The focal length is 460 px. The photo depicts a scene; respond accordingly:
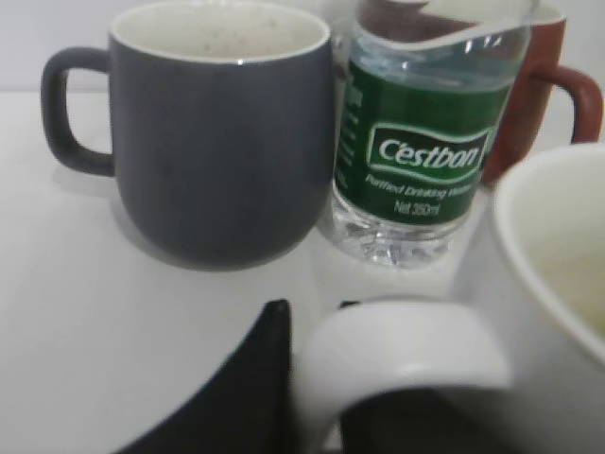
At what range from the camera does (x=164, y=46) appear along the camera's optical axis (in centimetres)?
19.0

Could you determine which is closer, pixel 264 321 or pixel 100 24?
pixel 264 321

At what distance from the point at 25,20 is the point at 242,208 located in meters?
0.232

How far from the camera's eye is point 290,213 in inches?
7.01

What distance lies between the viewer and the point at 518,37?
14.8cm

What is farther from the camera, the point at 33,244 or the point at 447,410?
the point at 33,244

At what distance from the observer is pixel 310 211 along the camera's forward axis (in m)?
0.189

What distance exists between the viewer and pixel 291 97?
151 millimetres

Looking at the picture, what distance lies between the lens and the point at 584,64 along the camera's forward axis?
0.371m

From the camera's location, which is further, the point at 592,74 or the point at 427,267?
the point at 592,74

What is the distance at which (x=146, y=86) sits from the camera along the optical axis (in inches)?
5.61

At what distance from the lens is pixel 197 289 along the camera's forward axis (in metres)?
0.176

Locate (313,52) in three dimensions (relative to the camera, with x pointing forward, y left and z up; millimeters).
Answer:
(154, -3, 52)

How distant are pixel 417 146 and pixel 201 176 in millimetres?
73

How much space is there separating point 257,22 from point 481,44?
9.8 cm

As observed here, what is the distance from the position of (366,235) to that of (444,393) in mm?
113

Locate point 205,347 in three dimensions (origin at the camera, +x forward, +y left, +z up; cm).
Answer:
(15.6, 3.2, -4.6)

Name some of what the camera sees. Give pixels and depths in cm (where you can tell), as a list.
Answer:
- water bottle [424, 143]
- grey mug [222, 131]: 14.6 cm
